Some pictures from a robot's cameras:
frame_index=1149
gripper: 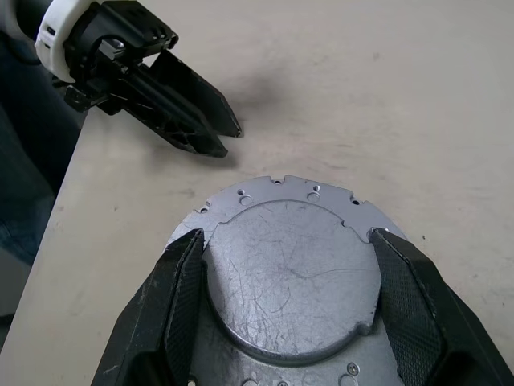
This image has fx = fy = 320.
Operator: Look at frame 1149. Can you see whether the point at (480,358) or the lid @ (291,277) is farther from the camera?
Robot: the lid @ (291,277)
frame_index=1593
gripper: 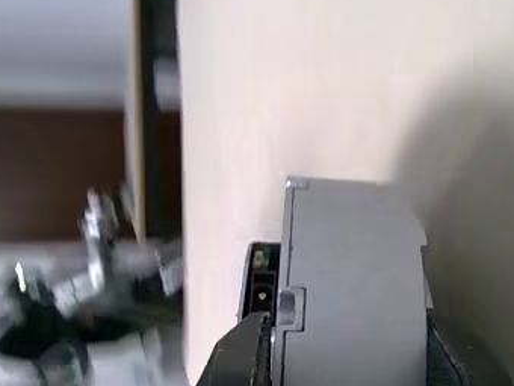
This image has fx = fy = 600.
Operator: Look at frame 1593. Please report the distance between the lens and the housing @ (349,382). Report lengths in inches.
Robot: 3.2 in
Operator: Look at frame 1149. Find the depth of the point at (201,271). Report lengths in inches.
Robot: 3.8 in
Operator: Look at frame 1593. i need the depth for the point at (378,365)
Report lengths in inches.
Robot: 3.2 in
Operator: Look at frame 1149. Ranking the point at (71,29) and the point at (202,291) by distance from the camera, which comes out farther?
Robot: the point at (71,29)
